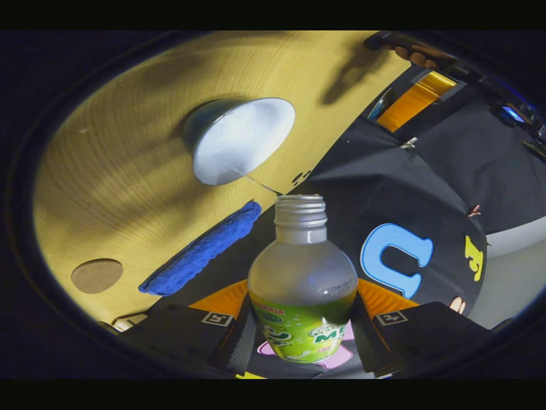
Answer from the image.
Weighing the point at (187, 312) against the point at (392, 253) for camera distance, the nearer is the point at (187, 312).
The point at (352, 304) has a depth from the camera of 88 millimetres.
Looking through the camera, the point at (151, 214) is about 193 millimetres away.
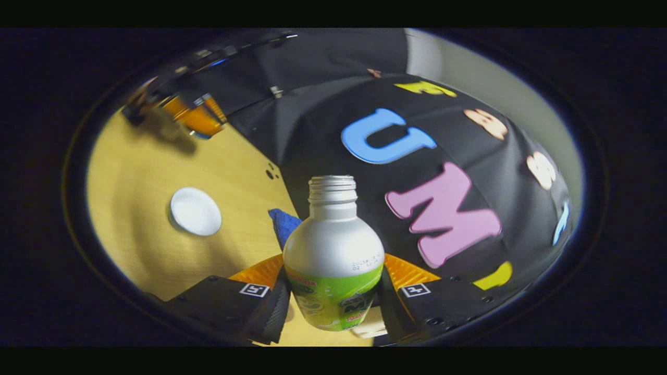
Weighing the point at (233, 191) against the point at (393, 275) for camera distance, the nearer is the point at (393, 275).
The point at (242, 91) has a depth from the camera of 536 millimetres.
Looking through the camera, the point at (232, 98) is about 545 millimetres away.
